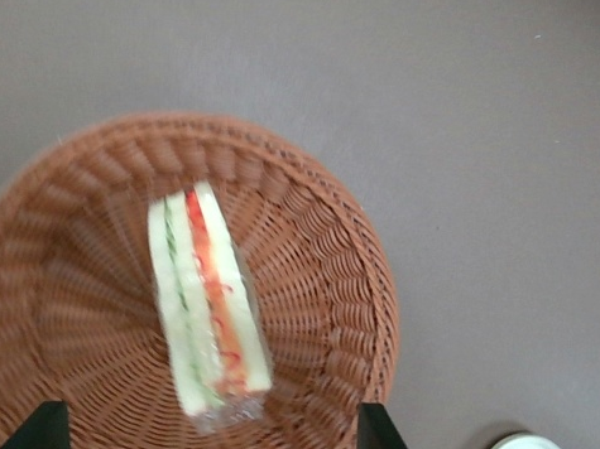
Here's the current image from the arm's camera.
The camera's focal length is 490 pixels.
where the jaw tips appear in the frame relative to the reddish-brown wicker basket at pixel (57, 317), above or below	Below
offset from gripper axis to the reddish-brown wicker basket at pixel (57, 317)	Left: 13.1 centimetres and down: 2.7 centimetres
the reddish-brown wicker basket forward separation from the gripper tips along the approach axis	19.4 centimetres
